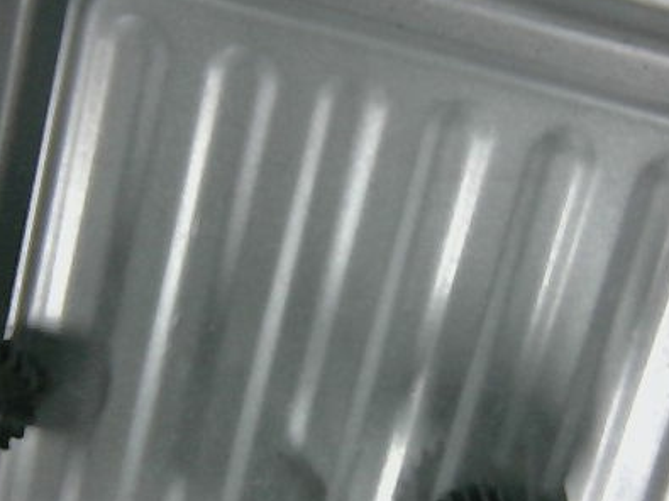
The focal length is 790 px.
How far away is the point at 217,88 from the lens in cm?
14.7

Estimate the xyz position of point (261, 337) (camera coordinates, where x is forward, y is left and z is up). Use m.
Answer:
(0.151, 0.014, -0.017)

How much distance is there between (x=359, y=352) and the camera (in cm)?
15.0

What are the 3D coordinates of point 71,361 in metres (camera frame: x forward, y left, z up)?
(0.154, 0.050, -0.021)

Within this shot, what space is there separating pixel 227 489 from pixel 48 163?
71mm

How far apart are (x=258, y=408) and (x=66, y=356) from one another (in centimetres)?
3.8

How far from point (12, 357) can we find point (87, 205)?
0.031 meters

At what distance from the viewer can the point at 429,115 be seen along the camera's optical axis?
0.473 ft

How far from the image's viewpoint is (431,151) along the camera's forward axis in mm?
145

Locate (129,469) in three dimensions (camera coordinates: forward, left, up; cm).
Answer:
(15.6, 4.0, -4.3)

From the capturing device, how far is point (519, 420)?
149 mm

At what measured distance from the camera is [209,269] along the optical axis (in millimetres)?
150

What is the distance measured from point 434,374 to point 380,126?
0.048m

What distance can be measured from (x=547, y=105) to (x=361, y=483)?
80 millimetres

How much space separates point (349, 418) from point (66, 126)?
0.076 m

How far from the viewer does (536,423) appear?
0.489 feet

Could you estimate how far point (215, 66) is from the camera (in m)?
0.146

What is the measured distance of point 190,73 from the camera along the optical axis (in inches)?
5.77
